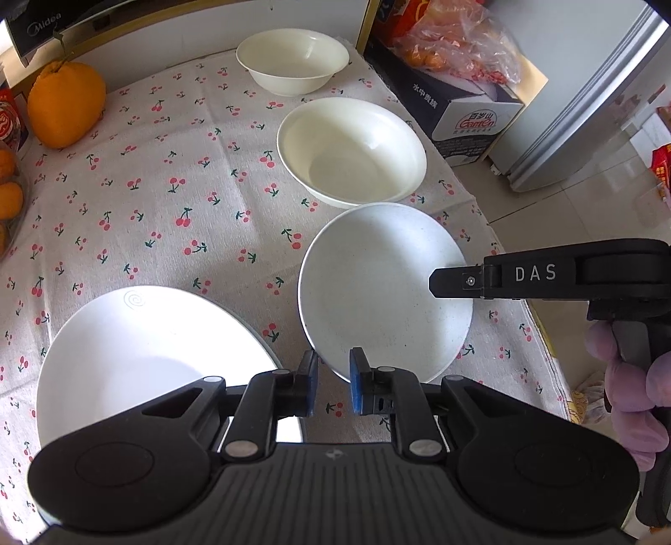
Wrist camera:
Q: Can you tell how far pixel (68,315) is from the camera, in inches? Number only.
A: 6.9
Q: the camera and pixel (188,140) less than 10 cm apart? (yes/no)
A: No.
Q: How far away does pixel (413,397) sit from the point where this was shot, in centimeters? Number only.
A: 8.3
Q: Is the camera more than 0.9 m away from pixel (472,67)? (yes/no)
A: No.
